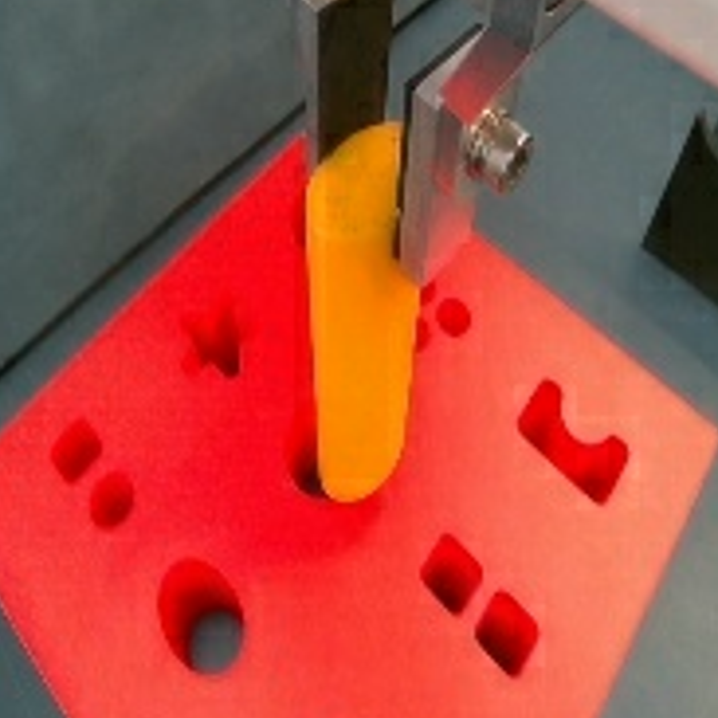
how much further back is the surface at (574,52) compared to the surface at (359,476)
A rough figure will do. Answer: approx. 22 cm
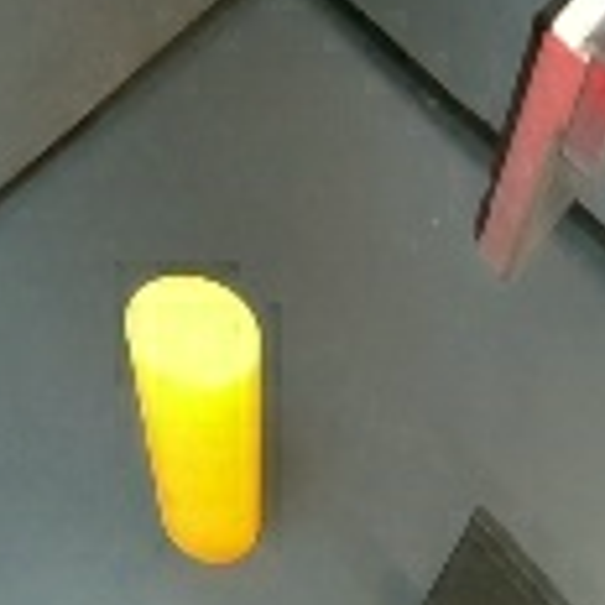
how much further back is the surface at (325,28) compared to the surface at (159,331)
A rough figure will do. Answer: approx. 18 cm
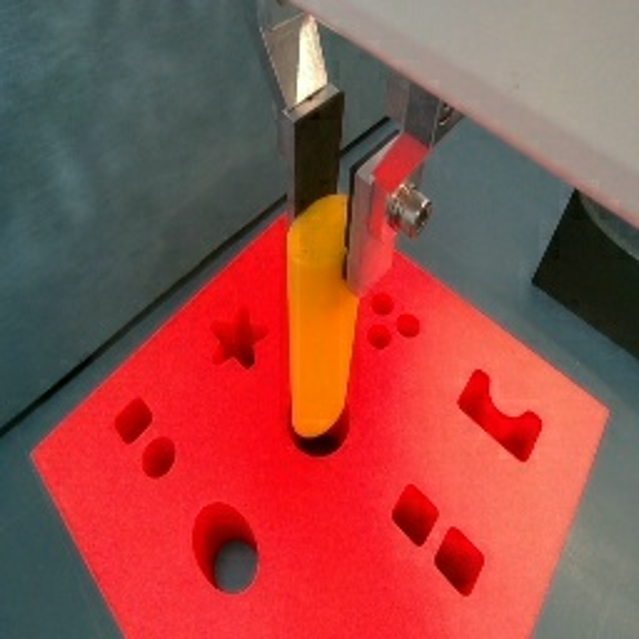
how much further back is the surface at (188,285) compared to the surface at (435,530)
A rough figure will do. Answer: approx. 14 cm
